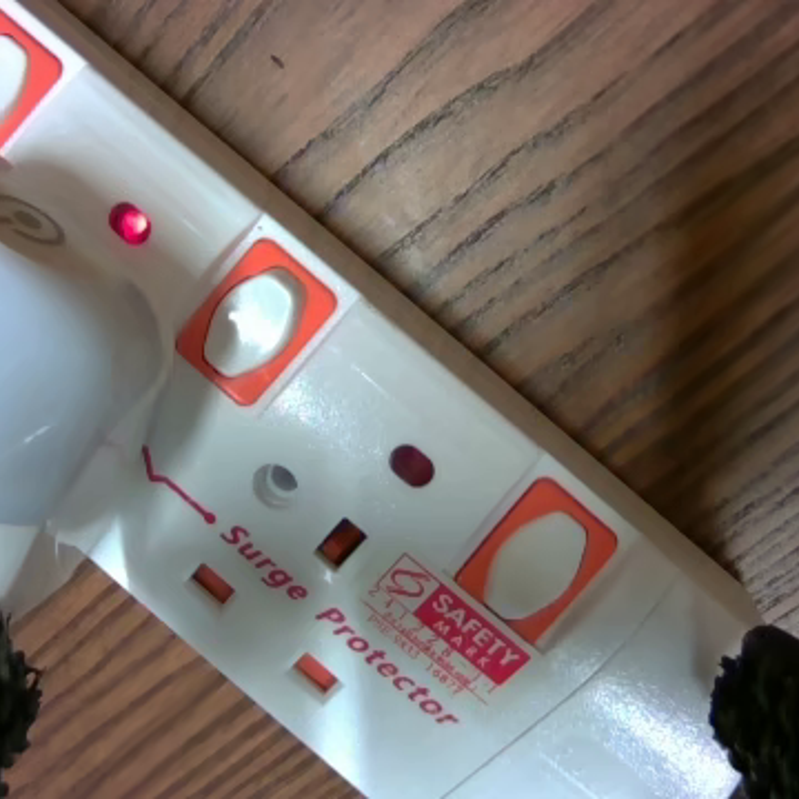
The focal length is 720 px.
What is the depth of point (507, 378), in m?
0.124
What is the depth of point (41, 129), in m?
0.107
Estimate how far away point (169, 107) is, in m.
0.117
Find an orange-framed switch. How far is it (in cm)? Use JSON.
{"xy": [544, 551], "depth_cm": 10.5}
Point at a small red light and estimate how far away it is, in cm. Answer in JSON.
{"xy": [132, 223], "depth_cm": 10.6}
